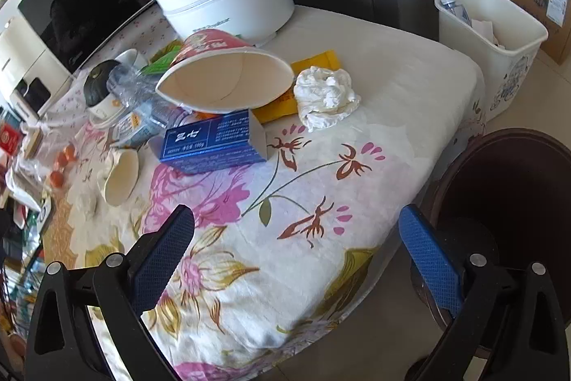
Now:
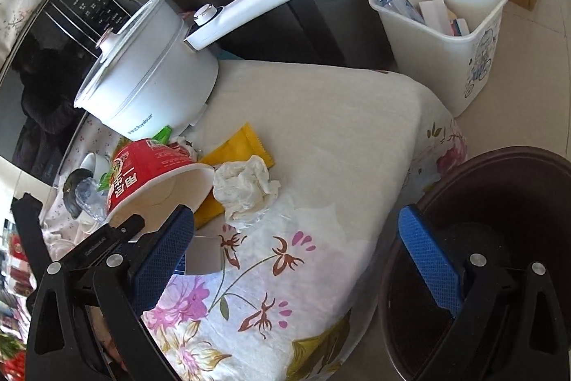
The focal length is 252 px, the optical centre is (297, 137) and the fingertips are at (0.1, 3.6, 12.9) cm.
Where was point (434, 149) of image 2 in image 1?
[472, 124]
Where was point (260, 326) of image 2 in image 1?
[309, 233]
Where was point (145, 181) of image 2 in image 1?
[236, 46]
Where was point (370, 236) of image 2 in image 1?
[433, 157]
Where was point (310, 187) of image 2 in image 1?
[384, 110]
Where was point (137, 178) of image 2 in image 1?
[227, 44]
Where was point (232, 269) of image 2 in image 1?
[286, 170]
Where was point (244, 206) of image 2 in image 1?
[330, 104]
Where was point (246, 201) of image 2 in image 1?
[336, 98]
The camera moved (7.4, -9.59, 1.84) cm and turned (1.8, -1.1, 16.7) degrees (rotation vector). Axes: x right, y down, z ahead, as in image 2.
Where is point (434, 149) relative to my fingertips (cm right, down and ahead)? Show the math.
Same point in image 1: (472, 124)
Lens distortion: too large to triangulate
Depth ≈ 27.5 cm
Right of the camera ≈ 16.7 cm
Down from the camera ≈ 1.3 cm
From the fingertips = (right, down, depth) - fingertips = (16.7, 1.3, 27.5) - (0.1, 3.6, 12.9) = (16.6, -2.3, 14.6) cm
Would closing now pinch that exact spot? no
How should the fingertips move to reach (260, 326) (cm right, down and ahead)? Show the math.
Same point in image 1: (309, 233)
Lens distortion: too large to triangulate
Depth ≈ 18.8 cm
Right of the camera ≈ -3.5 cm
Down from the camera ≈ 17.9 cm
From the fingertips = (right, down, depth) - fingertips = (-3.5, 17.9, 18.8) - (0.1, 3.6, 12.9) = (-3.6, 14.3, 5.9) cm
Would closing now pinch that exact spot? no
